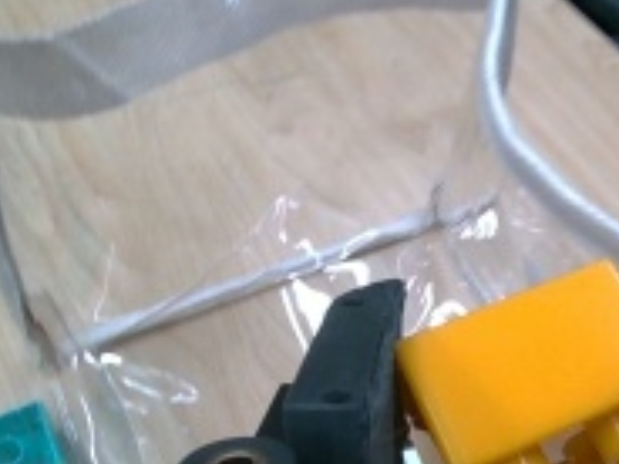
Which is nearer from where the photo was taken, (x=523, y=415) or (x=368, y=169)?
(x=523, y=415)

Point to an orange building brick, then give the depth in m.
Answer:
(536, 378), 0.085 m

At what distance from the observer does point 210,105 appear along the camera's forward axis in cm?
44.8

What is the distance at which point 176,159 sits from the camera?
0.420m

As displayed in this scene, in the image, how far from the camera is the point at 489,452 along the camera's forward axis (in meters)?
0.080

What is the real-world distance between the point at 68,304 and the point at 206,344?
0.218 feet

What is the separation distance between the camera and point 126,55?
21.7 cm

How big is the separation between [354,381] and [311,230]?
0.310 metres

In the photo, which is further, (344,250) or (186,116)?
(186,116)

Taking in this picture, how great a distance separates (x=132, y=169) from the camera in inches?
16.37

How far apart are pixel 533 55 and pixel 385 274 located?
21.8 cm

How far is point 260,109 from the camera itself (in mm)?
447

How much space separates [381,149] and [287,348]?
0.463 ft

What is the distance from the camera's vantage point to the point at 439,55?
482 millimetres

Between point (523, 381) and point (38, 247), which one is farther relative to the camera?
point (38, 247)

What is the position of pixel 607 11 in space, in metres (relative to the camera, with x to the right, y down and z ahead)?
(0.683, -0.513, 1.624)

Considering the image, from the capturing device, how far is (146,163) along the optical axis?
16.50 inches

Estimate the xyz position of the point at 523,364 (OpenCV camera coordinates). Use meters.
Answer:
(0.026, 0.016, 0.086)
